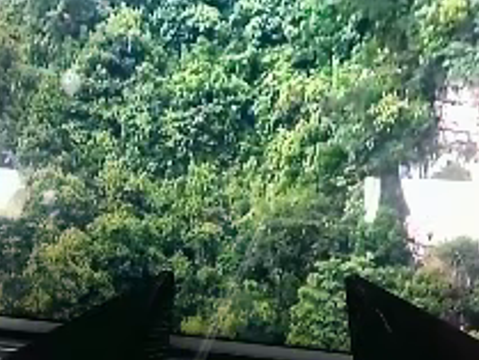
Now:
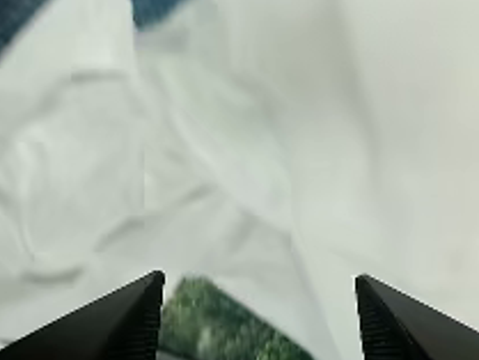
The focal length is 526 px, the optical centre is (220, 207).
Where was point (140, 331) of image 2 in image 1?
on the gripper
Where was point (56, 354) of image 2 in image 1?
on the gripper
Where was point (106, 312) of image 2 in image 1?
on the gripper
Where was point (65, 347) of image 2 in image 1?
on the gripper
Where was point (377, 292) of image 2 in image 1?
on the gripper
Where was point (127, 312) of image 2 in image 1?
on the gripper
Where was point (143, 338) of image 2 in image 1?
on the gripper
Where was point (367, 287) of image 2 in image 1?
on the gripper
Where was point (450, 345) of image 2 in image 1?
on the gripper
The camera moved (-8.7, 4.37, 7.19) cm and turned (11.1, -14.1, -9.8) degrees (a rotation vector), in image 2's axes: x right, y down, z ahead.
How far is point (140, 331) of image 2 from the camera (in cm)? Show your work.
Same point in image 1: it moves with the camera, so can't triangulate
Depth by eye ≈ 14.4 cm
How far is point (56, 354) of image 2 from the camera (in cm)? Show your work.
Same point in image 1: it moves with the camera, so can't triangulate
Depth by eye ≈ 10.5 cm
